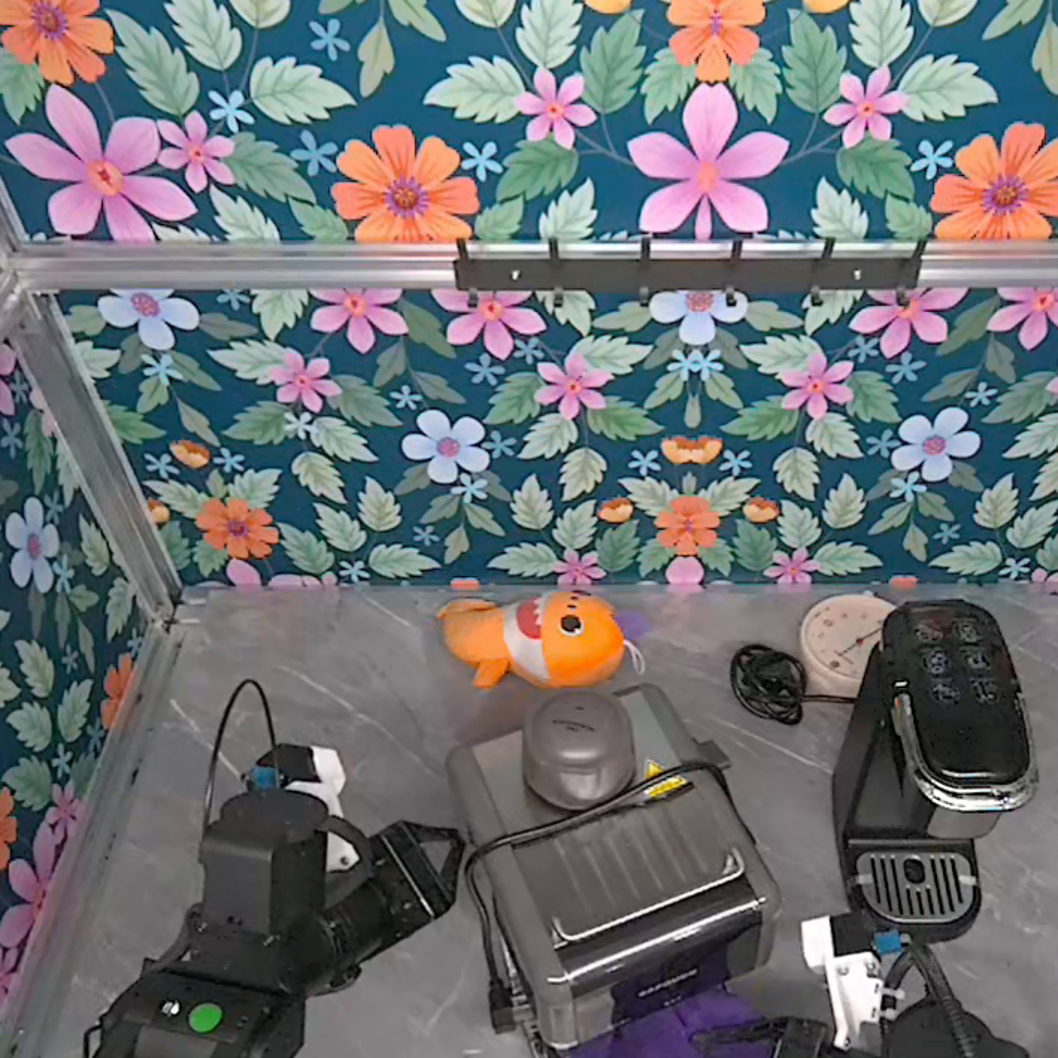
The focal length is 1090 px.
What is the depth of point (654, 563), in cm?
124.4
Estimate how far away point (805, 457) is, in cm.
113.1
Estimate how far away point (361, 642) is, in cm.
119.7
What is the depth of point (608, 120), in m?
0.869
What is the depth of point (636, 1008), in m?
0.740
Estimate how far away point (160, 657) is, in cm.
122.1
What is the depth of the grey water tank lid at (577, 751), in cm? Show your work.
Edge pixels: (577, 688), (577, 814)
Physical size ≈ 8.3 cm
Size in pixels = 814 - 688 = 126 px
Depth = focal length · physical size / size in pixels = 1090 · 8.3 / 126 = 71.8 cm
